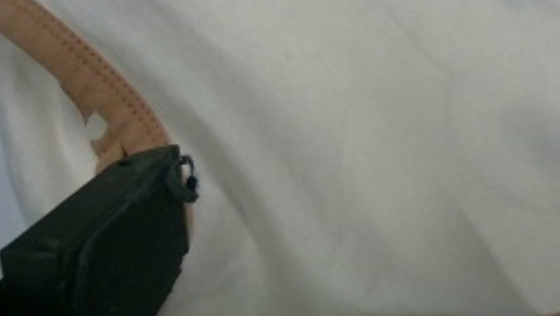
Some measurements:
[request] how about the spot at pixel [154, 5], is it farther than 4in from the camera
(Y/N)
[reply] Y
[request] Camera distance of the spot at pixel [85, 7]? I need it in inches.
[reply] 6.4in
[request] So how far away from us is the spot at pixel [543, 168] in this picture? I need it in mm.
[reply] 130mm
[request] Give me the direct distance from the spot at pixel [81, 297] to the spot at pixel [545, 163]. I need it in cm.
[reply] 12.2cm
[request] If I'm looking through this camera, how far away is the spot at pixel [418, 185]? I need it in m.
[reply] 0.134m
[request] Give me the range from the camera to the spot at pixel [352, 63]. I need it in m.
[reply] 0.153m
